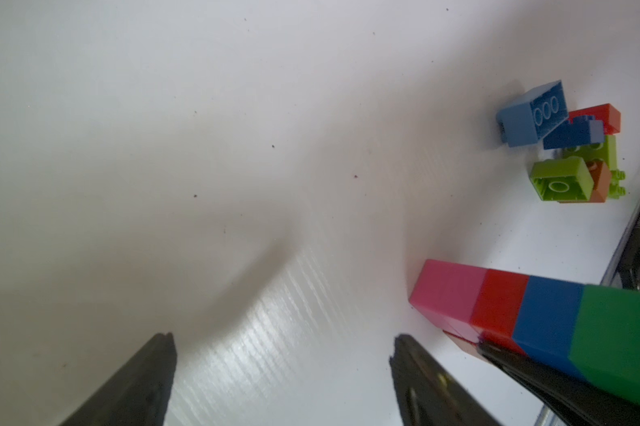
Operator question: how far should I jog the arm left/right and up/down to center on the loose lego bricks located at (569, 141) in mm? Right: 259 millimetres / up: 18 millimetres
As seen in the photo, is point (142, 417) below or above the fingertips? Below
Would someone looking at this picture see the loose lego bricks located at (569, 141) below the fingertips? No
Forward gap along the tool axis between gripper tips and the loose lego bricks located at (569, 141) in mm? Around 177 millimetres
